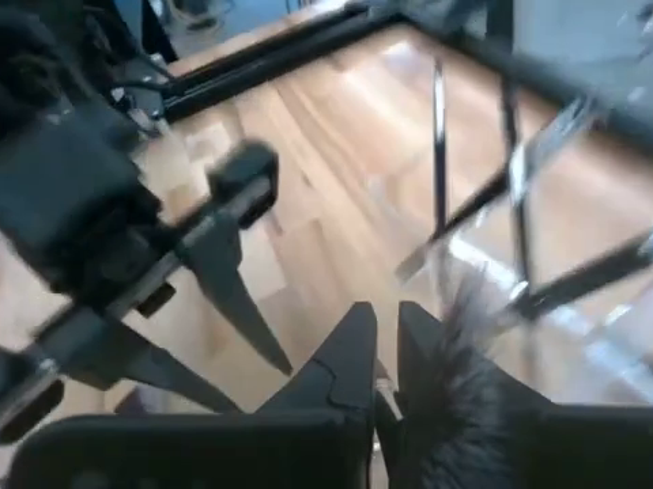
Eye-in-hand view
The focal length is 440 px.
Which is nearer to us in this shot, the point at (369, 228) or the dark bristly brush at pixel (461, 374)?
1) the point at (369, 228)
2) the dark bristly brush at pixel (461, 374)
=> 2) the dark bristly brush at pixel (461, 374)
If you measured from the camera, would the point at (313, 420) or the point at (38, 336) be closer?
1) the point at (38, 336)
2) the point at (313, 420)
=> 2) the point at (313, 420)
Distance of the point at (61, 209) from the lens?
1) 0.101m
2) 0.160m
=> 2) 0.160m
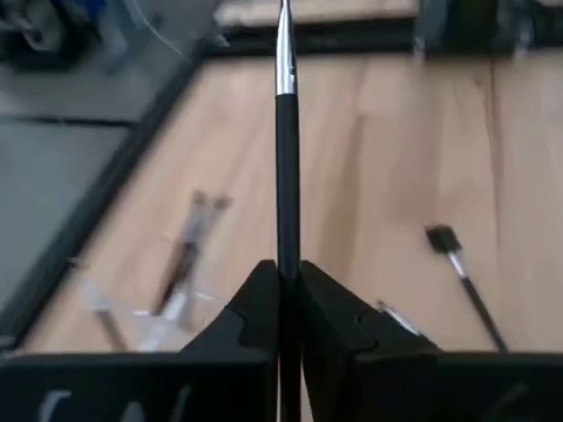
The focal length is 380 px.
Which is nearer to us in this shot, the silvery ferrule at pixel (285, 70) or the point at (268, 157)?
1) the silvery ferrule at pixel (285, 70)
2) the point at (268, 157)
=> 1) the silvery ferrule at pixel (285, 70)
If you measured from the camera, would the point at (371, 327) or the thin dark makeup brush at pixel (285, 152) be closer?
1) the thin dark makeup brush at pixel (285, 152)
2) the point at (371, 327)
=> 2) the point at (371, 327)
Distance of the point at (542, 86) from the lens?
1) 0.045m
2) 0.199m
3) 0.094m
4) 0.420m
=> 4) 0.420m
